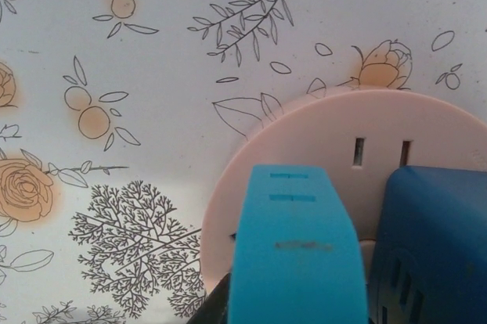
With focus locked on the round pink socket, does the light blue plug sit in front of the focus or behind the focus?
in front of the focus

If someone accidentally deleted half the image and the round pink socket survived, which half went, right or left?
left

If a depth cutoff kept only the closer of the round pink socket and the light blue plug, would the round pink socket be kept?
no

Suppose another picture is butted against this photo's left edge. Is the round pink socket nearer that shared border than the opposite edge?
no

